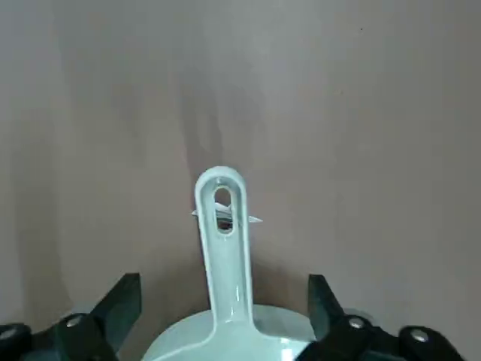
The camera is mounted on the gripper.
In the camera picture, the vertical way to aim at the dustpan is down.
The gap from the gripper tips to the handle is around 2.0 in.
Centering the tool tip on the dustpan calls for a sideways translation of 0.2 in right.
